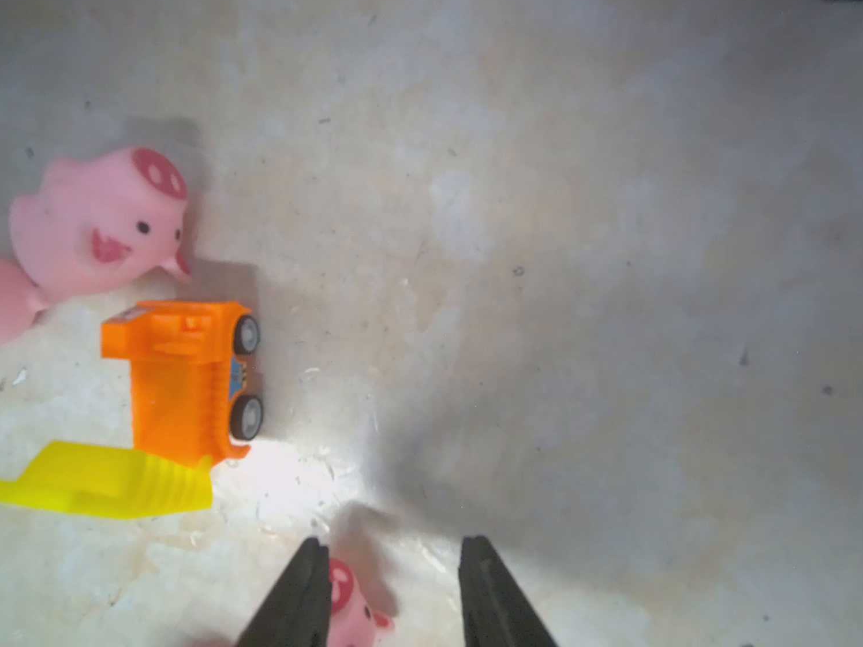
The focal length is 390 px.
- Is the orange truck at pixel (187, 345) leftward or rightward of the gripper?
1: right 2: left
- 2
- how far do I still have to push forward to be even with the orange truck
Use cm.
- 1.7 cm
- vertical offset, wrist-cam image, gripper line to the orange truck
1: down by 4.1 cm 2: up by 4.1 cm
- 2
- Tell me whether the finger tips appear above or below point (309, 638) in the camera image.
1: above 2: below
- 1
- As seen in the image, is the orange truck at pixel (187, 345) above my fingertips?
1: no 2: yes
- 2
